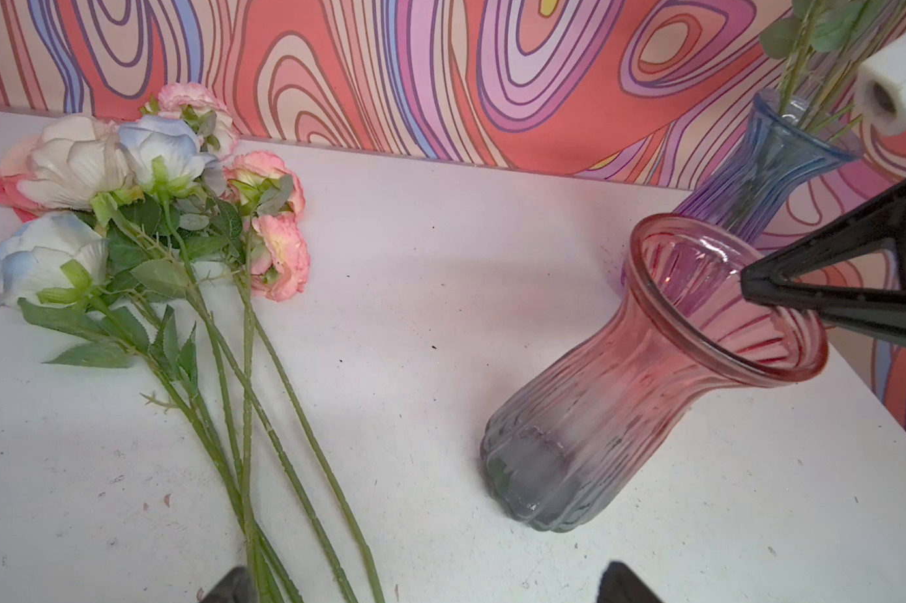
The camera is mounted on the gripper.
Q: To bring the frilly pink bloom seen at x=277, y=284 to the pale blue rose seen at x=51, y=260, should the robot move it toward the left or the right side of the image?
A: Left
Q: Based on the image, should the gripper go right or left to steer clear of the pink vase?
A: Left
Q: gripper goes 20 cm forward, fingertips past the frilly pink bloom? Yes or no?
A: No
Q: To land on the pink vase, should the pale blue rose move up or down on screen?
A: Down
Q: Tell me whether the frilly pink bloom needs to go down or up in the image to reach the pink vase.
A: Down
